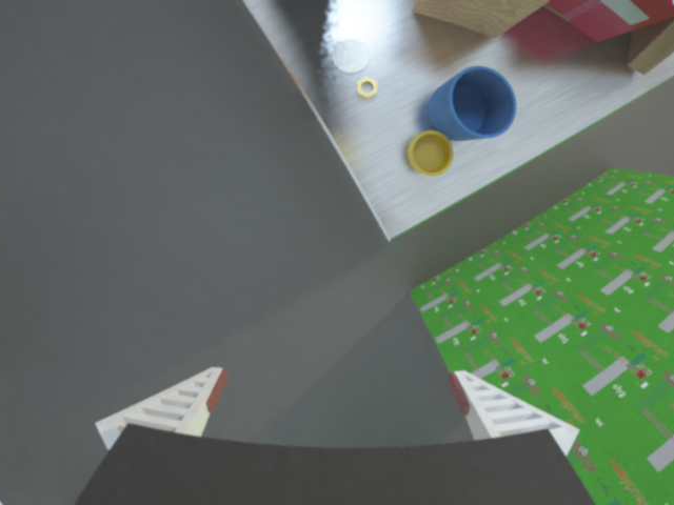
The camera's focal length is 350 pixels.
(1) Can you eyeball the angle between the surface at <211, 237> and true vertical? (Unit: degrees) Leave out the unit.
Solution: 90
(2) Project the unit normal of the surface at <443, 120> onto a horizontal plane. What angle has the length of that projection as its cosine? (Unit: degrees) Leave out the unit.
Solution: 0
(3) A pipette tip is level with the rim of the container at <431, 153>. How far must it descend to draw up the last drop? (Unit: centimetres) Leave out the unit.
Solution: 1.1
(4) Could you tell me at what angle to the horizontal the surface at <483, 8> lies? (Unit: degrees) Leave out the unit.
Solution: 90
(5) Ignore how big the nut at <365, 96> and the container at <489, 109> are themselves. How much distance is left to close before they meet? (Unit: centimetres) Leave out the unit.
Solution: 3.7
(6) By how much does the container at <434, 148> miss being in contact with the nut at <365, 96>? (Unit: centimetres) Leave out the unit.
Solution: 3.9
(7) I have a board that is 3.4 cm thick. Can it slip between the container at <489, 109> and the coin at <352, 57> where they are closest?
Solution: yes
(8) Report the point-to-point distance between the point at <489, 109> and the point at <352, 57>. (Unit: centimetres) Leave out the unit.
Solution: 9.9
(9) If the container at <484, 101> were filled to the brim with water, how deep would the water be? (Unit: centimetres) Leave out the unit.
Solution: 4.5
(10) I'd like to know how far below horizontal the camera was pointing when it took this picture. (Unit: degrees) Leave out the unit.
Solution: 75
